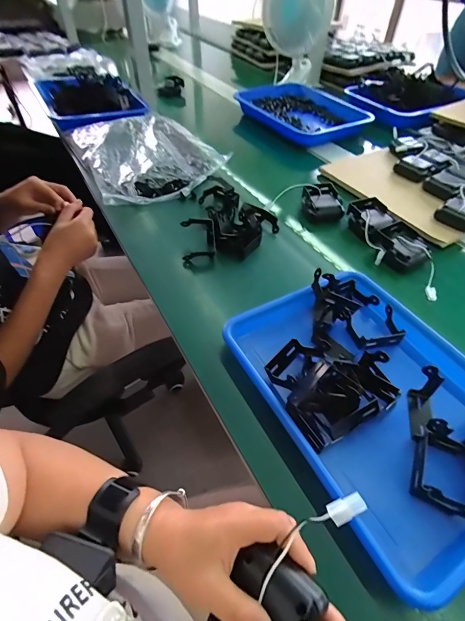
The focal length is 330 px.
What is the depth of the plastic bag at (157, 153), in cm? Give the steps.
Edges: (92, 179), (230, 153)
Real size ≈ 32.5 cm
Size in pixels = √((230 - 92)² + (179 - 153)²) = 140 px
Distance from the camera = focal length · real size / size in pixels = 330 · 32.5 / 140 = 76.6 cm
